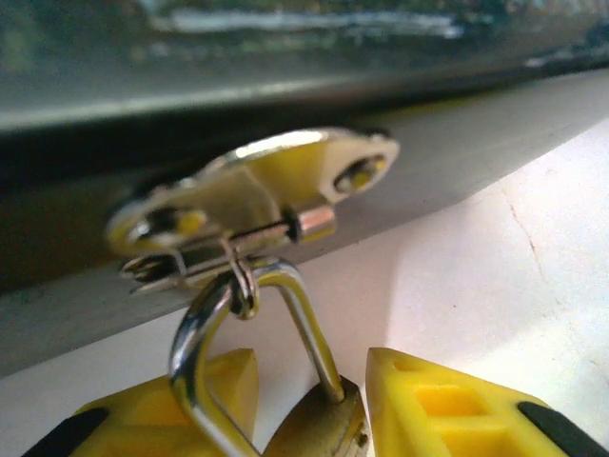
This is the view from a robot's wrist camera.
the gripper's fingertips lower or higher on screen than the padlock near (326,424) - Higher.
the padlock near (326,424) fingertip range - 0.013m.
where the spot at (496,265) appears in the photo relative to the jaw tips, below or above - Above.
